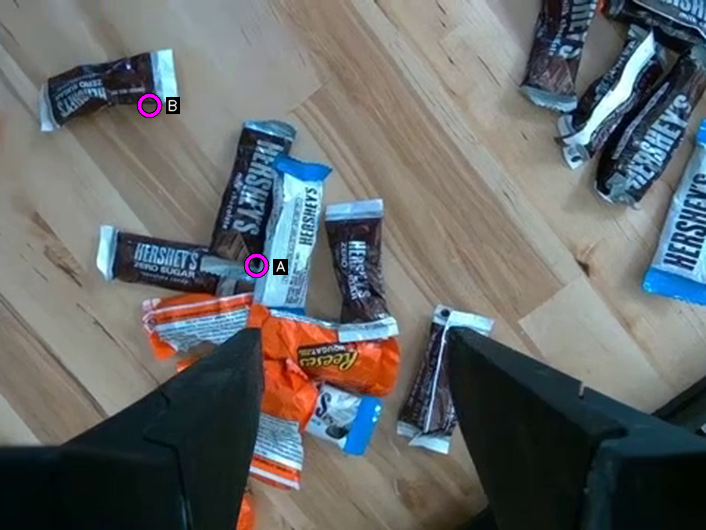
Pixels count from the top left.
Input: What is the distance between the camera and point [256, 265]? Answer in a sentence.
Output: It's 0.256m away.
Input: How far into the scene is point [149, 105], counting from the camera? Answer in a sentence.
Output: It's roughly 0.259m from the lens.
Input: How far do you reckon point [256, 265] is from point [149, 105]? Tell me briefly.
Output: Straight line: 0.109m.
